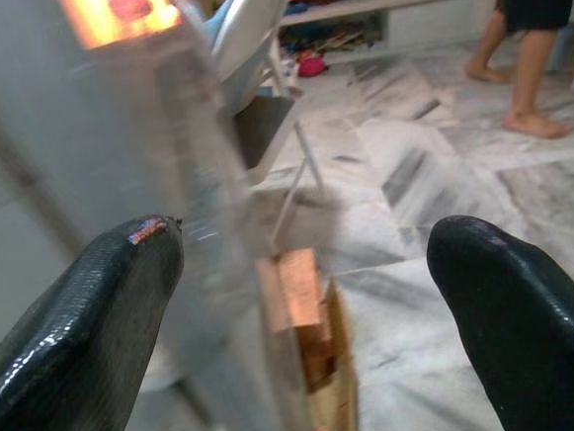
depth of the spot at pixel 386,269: 1097 millimetres
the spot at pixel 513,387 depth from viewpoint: 73 millimetres
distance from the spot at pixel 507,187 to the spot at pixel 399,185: 331 millimetres
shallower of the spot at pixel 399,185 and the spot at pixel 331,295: the spot at pixel 331,295
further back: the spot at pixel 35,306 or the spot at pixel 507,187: the spot at pixel 507,187
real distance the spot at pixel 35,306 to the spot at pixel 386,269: 1089 millimetres
